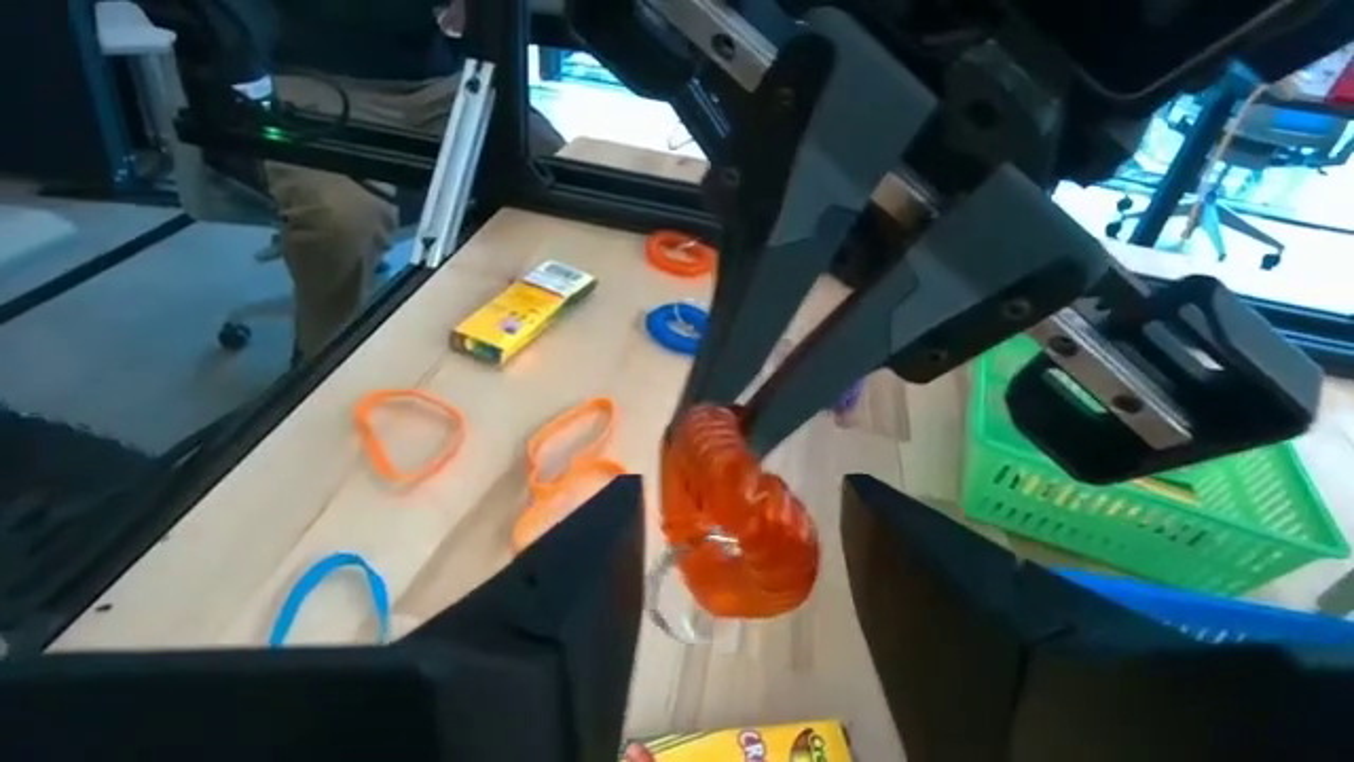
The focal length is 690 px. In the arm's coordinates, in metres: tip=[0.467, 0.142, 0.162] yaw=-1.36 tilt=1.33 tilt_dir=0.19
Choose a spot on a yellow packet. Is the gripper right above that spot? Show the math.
Yellow packet: pixel (523, 310)
Going straight down, the gripper lands at: (756, 496)
Offset right in the image ≈ -0.101 m
Offset up in the image ≈ 0.286 m
Image right, in the arm's axes = (cos(yaw), sin(yaw)) = (cos(-1.36), sin(-1.36)) = (0.209, -0.978)
Image up, in the arm's axes = (-sin(yaw), cos(yaw)) = (0.978, 0.209)
Move = offset right · image right + offset up · image up = -0.101 · (0.209, -0.978) + 0.286 · (0.978, 0.209) = (0.259, 0.159) m
Goal = tip + move = (0.467, 0.142) + (0.259, 0.159) = (0.726, 0.301) m
Distance to move = √(0.259² + 0.159²) = 0.304 m
Lined up (within 0.02 m)? 0.304 ≥ 0.02, so no
